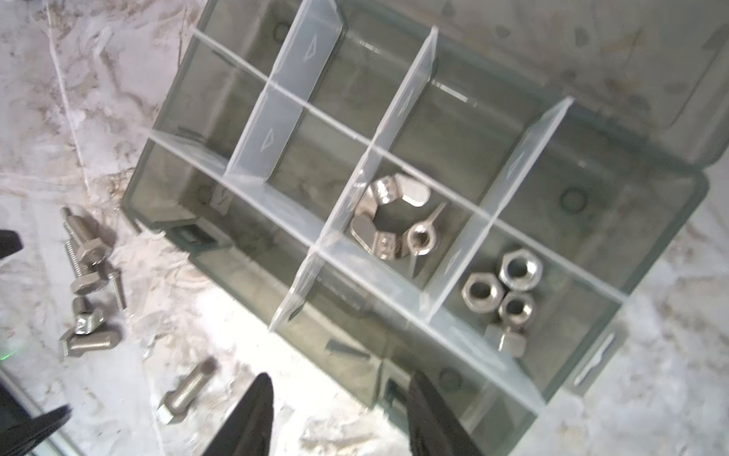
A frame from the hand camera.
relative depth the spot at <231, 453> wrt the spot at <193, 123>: -16.7 cm.
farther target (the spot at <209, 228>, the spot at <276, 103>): The spot at <209, 228>.
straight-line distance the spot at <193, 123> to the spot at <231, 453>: 23.5 cm.
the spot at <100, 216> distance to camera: 27.3 cm.
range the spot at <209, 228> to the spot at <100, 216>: 13.1 cm.
